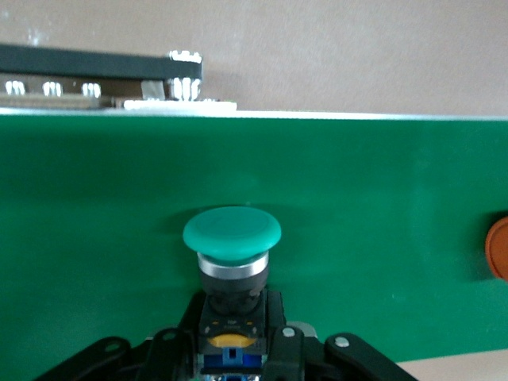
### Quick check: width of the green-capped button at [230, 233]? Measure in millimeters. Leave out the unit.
39

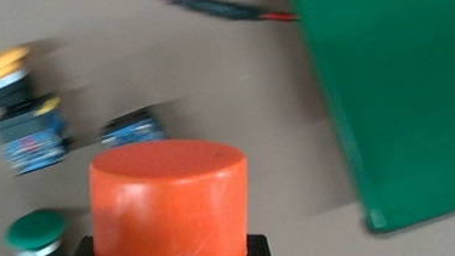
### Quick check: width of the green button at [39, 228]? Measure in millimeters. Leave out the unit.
39

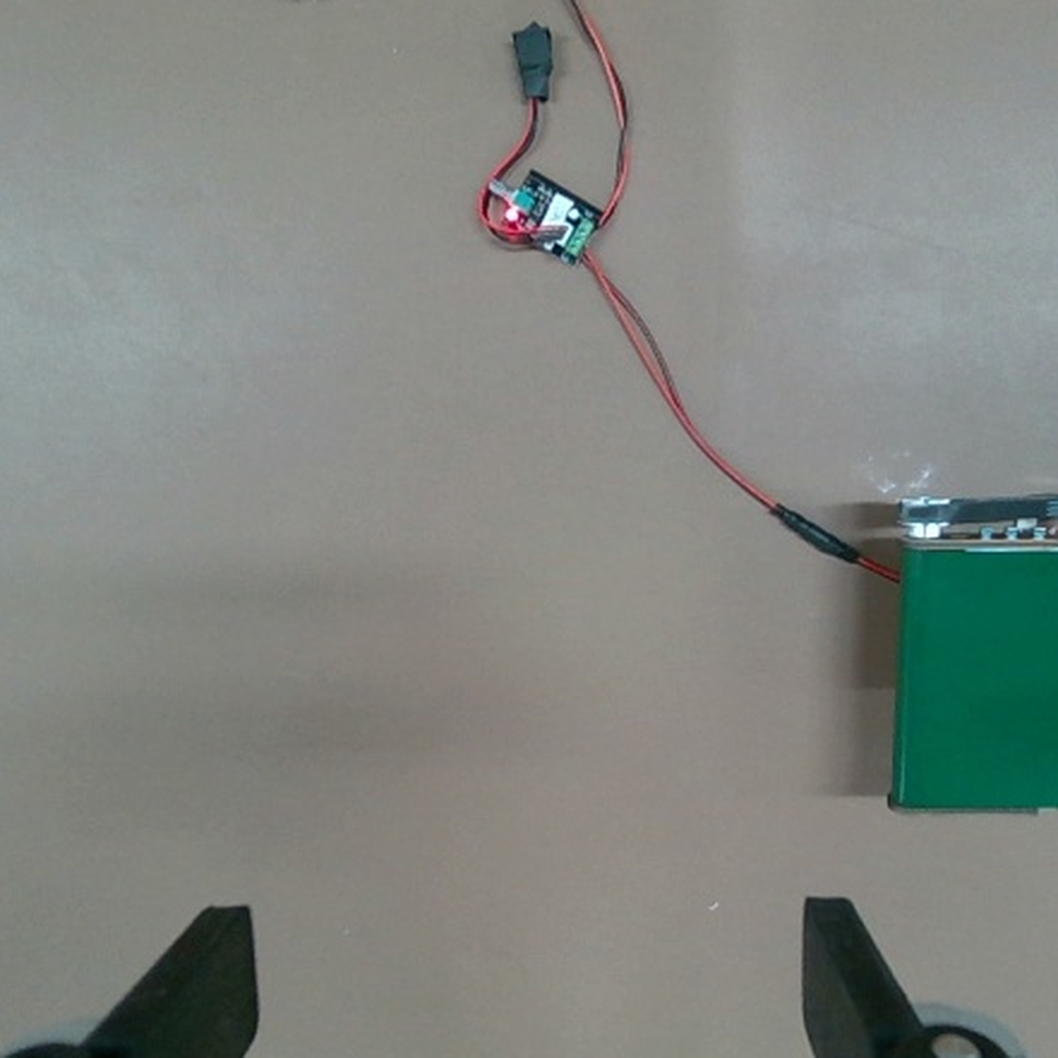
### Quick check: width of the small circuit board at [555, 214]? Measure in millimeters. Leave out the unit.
35

